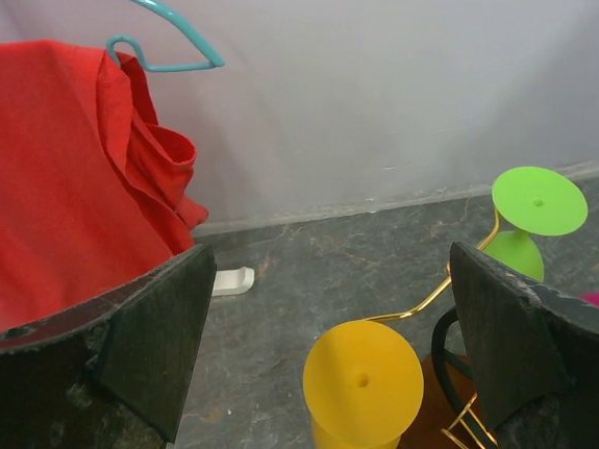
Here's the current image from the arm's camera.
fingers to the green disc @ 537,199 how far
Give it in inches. 10.4
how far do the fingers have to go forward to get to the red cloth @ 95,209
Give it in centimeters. 15.6
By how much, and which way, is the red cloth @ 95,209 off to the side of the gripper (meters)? left by 0.225
